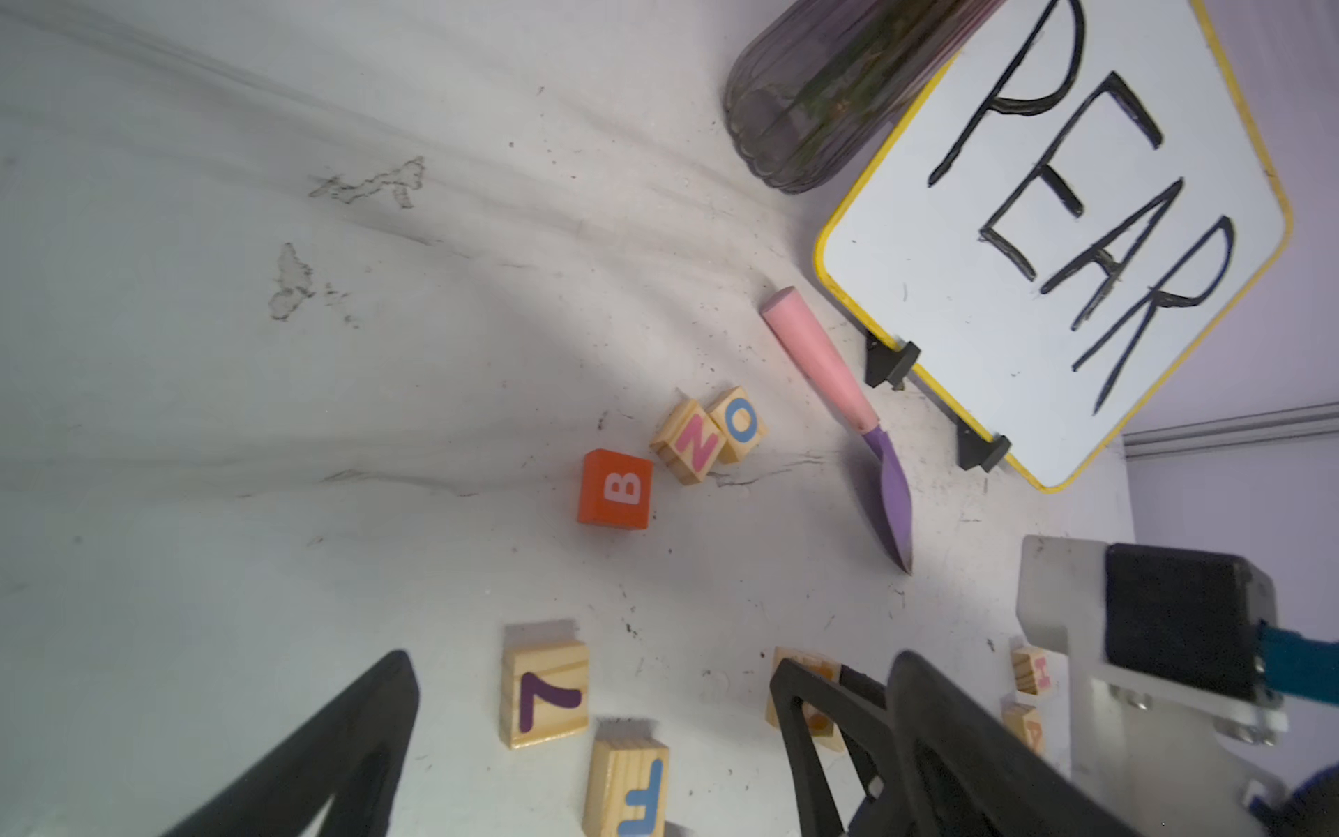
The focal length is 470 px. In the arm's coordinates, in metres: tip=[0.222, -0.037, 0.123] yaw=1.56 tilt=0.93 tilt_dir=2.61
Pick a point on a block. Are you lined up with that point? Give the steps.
Block: at (630, 762)
Spot straight below the gripper: (500, 627)
Gap right in the picture: about 0.053 m
Gap up in the picture: about -0.048 m
Picture right, in the arm's axes = (cos(yaw), sin(yaw)) = (cos(1.56), sin(1.56)) = (0.011, 1.000)
Picture up, in the arm's axes = (-sin(yaw), cos(yaw)) = (-1.000, 0.011)
Move = gap right * picture right + gap up * picture up = 0.053 * (0.011, 1.000) + (-0.048) * (-1.000, 0.011) = (0.049, 0.052) m
Target = tip + move = (0.222, -0.037) + (0.049, 0.052) = (0.271, 0.015) m
Length of the move = sqrt(0.049^2 + 0.052^2) = 0.071 m
Lined up (within 0.02 m)? 0.071 >= 0.02, so no
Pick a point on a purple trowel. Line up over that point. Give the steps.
Purple trowel: at (788, 315)
Spot straight below the gripper: (500, 627)
Gap right in the picture: about 0.157 m
Gap up in the picture: about 0.163 m
Picture right, in the arm's axes = (cos(yaw), sin(yaw)) = (cos(1.56), sin(1.56)) = (0.011, 1.000)
Picture up, in the arm's axes = (-sin(yaw), cos(yaw)) = (-1.000, 0.011)
Move = gap right * picture right + gap up * picture up = 0.157 * (0.011, 1.000) + 0.163 * (-1.000, 0.011) = (-0.161, 0.159) m
Target = tip + move = (0.222, -0.037) + (-0.161, 0.159) = (0.061, 0.122) m
Length of the move = sqrt((-0.161)^2 + 0.159^2) = 0.226 m
Lined up before moving (within 0.02 m)? 0.226 >= 0.02, so no
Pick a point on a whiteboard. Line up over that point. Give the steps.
Whiteboard: at (1025, 239)
Spot straight below the gripper: (500, 627)
Gap right in the picture: about 0.330 m
Gap up in the picture: about 0.236 m
Picture right, in the arm's axes = (cos(yaw), sin(yaw)) = (cos(1.56), sin(1.56)) = (0.011, 1.000)
Picture up, in the arm's axes = (-sin(yaw), cos(yaw)) = (-1.000, 0.011)
Move = gap right * picture right + gap up * picture up = 0.330 * (0.011, 1.000) + 0.236 * (-1.000, 0.011) = (-0.232, 0.333) m
Target = tip + move = (0.222, -0.037) + (-0.232, 0.333) = (-0.010, 0.296) m
Length of the move = sqrt((-0.232)^2 + 0.333^2) = 0.406 m
Lined up before moving (within 0.02 m)? 0.406 >= 0.02, so no
